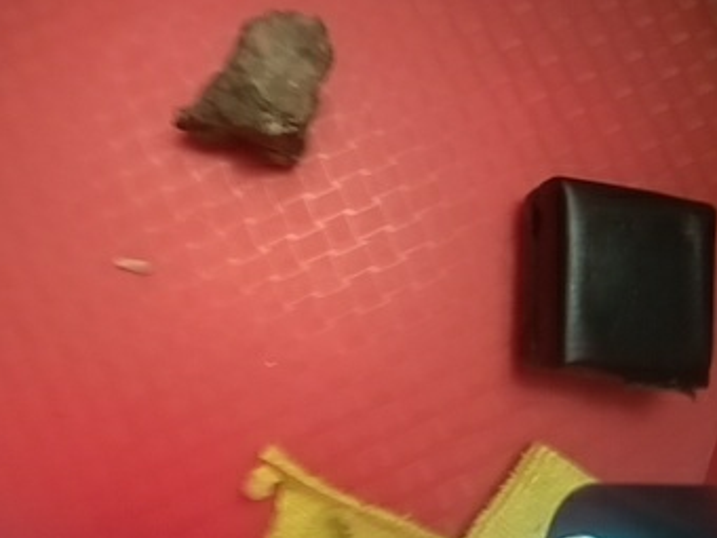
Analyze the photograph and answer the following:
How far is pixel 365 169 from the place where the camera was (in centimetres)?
19.5

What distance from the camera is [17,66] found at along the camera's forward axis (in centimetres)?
17.4

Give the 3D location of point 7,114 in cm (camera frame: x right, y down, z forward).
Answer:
(-9.1, -4.1, 17.2)

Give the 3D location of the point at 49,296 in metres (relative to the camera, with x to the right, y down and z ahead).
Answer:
(-0.079, 0.007, 0.170)

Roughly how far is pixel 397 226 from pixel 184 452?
8.3cm

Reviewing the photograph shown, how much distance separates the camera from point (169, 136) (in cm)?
18.2

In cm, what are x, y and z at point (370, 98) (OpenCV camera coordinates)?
(0.3, -4.7, 19.7)

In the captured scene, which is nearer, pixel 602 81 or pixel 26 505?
pixel 26 505

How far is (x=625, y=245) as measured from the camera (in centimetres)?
18.3

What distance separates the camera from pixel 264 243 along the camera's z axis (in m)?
0.186

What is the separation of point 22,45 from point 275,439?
0.125 meters

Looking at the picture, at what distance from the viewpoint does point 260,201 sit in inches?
7.35

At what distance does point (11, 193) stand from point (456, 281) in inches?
4.80

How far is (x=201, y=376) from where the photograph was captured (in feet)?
0.585

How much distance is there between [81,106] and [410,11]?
0.095m

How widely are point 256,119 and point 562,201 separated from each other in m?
0.078

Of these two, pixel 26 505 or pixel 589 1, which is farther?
pixel 589 1

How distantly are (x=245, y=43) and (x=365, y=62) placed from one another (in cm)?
4.4

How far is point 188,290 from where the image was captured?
0.179 m

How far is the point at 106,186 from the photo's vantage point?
17.7cm
